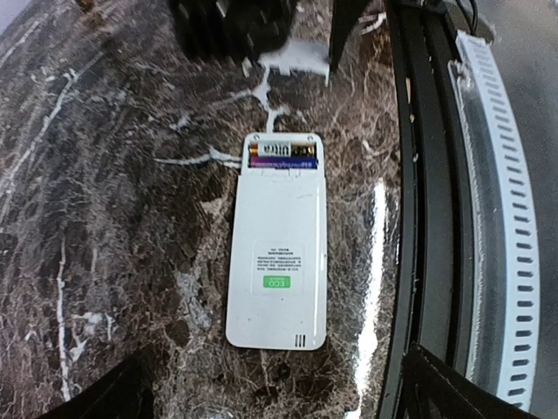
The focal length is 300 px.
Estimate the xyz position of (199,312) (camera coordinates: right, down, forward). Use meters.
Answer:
(-0.044, 0.062, 0.173)

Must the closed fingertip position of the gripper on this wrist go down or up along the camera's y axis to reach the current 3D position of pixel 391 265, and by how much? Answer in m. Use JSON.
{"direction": "up", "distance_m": 0.019}

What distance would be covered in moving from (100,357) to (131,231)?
91 millimetres

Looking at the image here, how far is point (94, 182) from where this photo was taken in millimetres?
209

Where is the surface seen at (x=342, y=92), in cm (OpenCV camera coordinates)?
(5.7, -9.5, 22.6)

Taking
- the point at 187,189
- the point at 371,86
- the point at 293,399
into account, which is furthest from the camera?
the point at 371,86

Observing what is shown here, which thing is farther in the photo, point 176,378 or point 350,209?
point 350,209

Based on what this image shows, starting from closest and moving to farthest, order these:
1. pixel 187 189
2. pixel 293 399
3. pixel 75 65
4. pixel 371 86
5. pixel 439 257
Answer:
pixel 293 399 → pixel 439 257 → pixel 187 189 → pixel 371 86 → pixel 75 65

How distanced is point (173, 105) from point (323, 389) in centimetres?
23.6

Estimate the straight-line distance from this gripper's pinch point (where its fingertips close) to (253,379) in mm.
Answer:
80

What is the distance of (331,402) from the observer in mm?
149

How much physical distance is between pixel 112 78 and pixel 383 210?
27.6 cm

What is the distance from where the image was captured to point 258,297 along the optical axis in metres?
0.16

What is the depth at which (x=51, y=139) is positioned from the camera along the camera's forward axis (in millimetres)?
230

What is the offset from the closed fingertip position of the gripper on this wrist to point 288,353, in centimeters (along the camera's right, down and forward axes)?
(0.7, 3.0, 6.9)

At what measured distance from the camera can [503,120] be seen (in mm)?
210

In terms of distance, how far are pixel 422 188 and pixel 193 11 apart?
0.18 meters

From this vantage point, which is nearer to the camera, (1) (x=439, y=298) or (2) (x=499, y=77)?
(1) (x=439, y=298)

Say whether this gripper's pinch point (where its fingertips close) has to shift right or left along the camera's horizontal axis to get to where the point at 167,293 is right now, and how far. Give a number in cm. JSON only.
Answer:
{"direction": "left", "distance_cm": 6.8}

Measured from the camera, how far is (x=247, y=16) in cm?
6.6

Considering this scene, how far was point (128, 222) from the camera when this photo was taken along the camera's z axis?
0.20 metres

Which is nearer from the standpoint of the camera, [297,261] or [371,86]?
[297,261]

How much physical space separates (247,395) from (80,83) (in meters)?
0.33

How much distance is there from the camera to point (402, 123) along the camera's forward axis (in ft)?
0.70

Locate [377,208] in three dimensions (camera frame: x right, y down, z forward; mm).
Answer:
(71, -2, 190)

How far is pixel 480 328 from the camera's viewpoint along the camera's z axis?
0.501 ft

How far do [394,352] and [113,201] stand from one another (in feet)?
0.72
